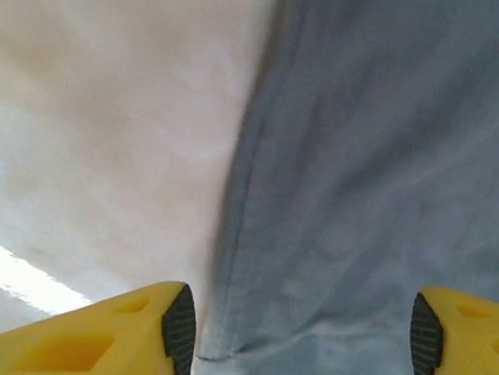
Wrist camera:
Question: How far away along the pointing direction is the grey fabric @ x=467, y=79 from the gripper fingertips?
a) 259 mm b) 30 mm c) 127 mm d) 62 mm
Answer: c

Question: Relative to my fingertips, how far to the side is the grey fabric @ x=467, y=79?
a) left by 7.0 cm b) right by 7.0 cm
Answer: b

